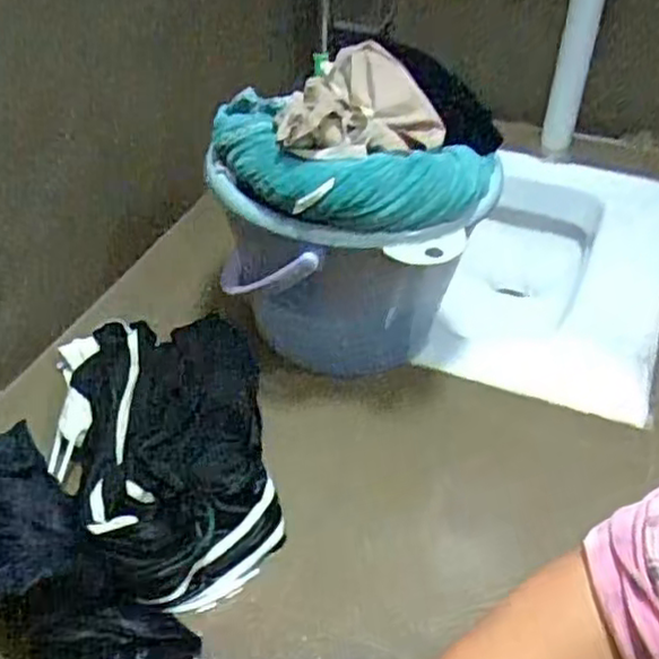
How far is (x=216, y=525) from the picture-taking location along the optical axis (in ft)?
2.254

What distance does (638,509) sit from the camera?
1.170 ft

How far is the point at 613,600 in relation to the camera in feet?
1.095

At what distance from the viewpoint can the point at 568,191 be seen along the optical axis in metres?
1.215

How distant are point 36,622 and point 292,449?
306 millimetres

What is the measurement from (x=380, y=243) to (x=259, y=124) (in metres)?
0.162

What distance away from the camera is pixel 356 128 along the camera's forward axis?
0.699 meters

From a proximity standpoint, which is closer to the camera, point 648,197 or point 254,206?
point 254,206

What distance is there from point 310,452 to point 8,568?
1.063 feet

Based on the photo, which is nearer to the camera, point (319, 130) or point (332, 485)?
point (319, 130)

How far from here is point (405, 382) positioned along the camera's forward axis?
90.2cm

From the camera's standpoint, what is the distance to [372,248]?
0.705m

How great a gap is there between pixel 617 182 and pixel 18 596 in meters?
1.028

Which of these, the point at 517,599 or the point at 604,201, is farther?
the point at 604,201

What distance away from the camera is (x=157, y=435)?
0.741 metres

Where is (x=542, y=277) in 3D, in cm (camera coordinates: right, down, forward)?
(34.6, -8.4, 125.8)

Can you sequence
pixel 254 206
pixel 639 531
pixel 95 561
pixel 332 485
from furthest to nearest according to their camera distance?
pixel 332 485 > pixel 254 206 > pixel 95 561 > pixel 639 531

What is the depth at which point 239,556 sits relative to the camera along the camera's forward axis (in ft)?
2.267

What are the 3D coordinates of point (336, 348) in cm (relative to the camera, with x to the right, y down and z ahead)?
(0.7, 2.2, 84.8)

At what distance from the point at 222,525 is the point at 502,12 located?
859 millimetres

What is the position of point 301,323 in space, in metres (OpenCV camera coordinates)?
(-0.030, -0.006, 0.797)

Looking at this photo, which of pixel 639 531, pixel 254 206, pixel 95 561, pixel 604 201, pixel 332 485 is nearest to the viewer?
pixel 639 531

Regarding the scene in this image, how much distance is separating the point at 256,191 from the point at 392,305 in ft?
0.651
